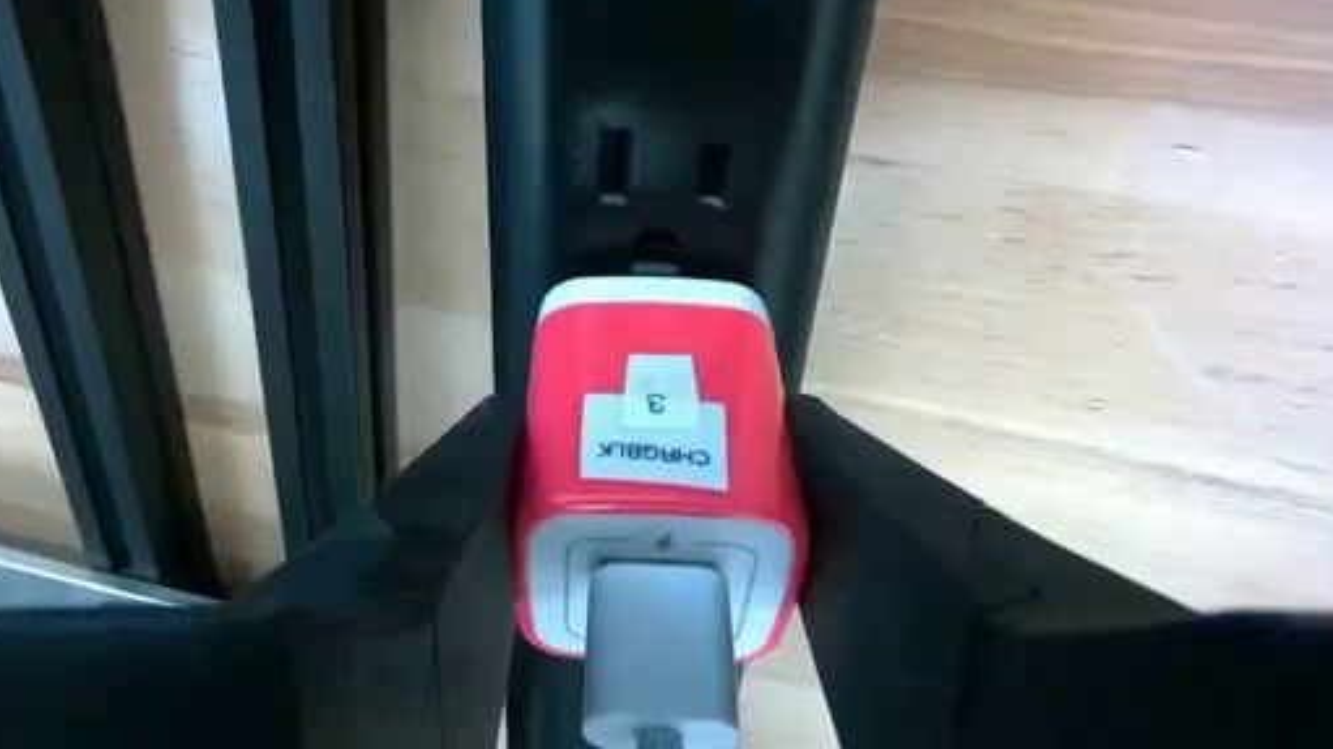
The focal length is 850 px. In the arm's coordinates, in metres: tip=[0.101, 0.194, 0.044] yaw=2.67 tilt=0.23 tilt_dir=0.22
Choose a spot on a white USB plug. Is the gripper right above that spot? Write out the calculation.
White USB plug: at (650, 645)
Where the gripper would land: (651, 434)
Gap right in the image ≈ 0.003 m
Gap up in the image ≈ 0.001 m
Image right, in the arm's axes = (cos(yaw), sin(yaw)) = (cos(2.67), sin(2.67)) = (-0.891, 0.454)
Image up, in the arm's axes = (-sin(yaw), cos(yaw)) = (-0.454, -0.891)
Move = gap right × image right + gap up × image up = 0.003 × (-0.891, 0.454) + 0.001 × (-0.454, -0.891) = (-0.003, 0.000) m
Target = tip + move = (0.101, 0.194) + (-0.003, 0.000) = (0.098, 0.194) m
Length of the move = √((-0.003)² + 0.000²) = 0.003 m
Lined up (within 0.02 m)? 0.003 < 0.02, so yes
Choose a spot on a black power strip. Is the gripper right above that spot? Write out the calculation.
Black power strip: at (671, 48)
Where the gripper would land: (651, 434)
Gap right in the image ≈ -0.001 m
Gap up in the image ≈ 0.048 m
Image right, in the arm's axes = (cos(yaw), sin(yaw)) = (cos(2.67), sin(2.67)) = (-0.891, 0.454)
Image up, in the arm's axes = (-sin(yaw), cos(yaw)) = (-0.454, -0.891)
Move = gap right × image right + gap up × image up = -0.001 × (-0.891, 0.454) + 0.048 × (-0.454, -0.891) = (-0.021, -0.043) m
Target = tip + move = (0.101, 0.194) + (-0.021, -0.043) = (0.080, 0.151) m
Length of the move = √((-0.021)² + (-0.043)²) = 0.048 m
Lined up (within 0.02 m)? 0.048 ≥ 0.02, so no
